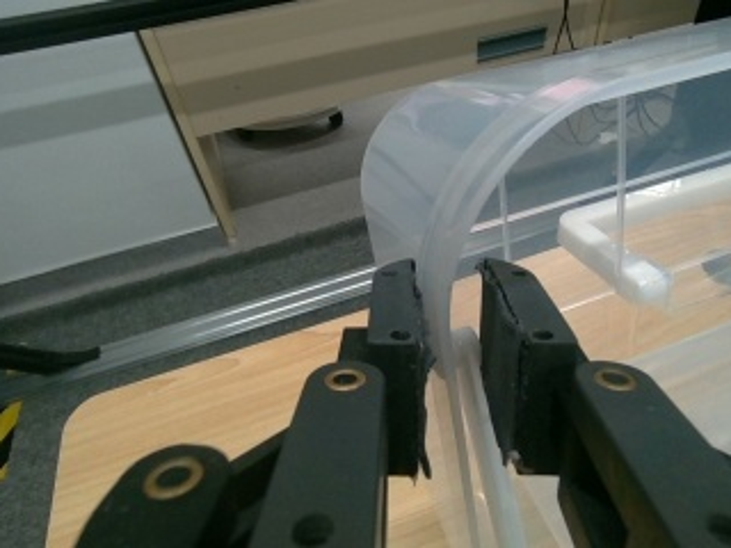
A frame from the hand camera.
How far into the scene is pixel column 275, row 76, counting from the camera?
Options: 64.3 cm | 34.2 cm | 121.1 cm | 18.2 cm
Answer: 121.1 cm
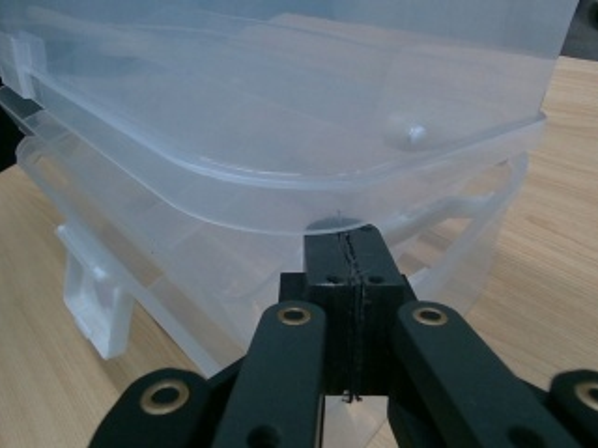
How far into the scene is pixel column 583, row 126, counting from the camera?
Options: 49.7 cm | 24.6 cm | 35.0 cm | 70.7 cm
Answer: 35.0 cm
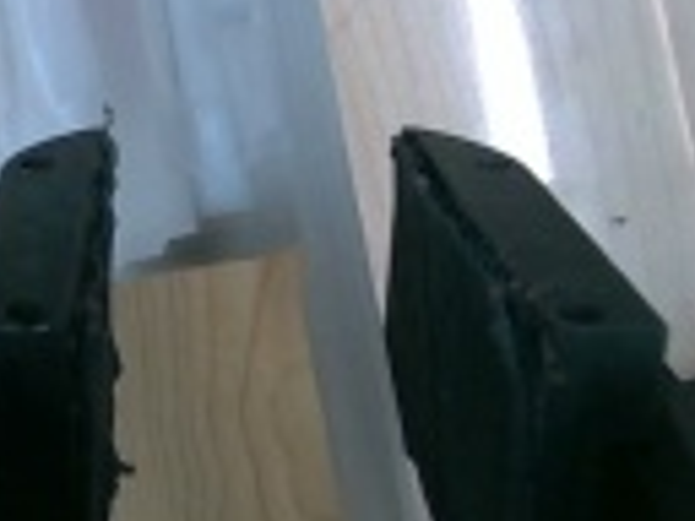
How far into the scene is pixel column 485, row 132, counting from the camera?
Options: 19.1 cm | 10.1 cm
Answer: 19.1 cm
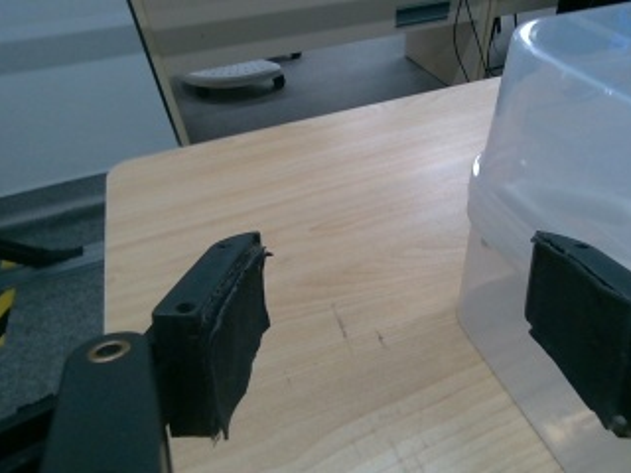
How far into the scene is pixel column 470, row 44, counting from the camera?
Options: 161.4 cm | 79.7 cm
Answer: 161.4 cm
